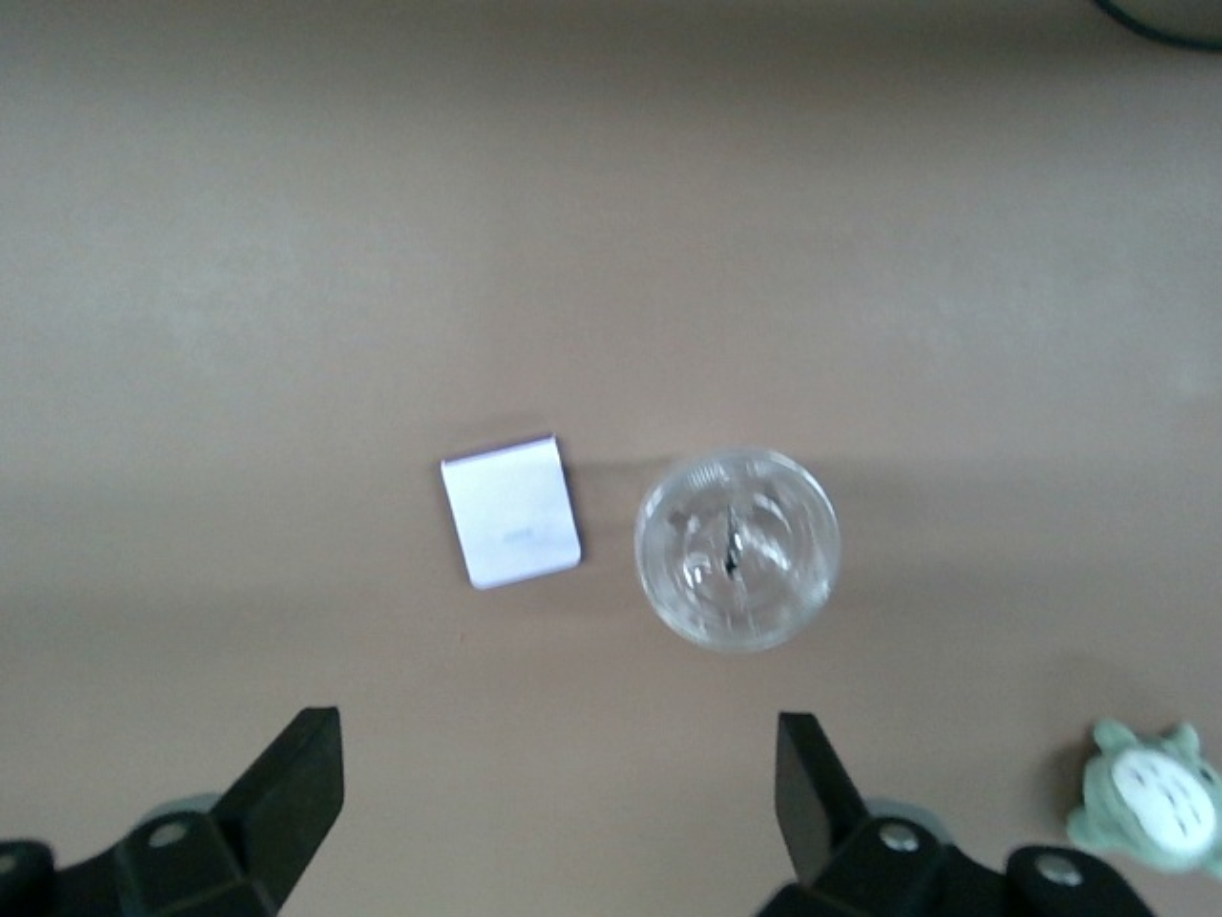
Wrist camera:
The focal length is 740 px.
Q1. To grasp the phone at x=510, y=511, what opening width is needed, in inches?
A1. 3.1 in

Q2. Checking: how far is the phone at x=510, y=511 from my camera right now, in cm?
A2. 48.3 cm

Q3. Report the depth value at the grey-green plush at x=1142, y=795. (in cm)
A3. 48.4 cm

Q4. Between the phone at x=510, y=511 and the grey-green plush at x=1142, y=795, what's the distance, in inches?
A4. 18.0 in

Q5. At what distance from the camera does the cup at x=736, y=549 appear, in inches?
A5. 14.1 in

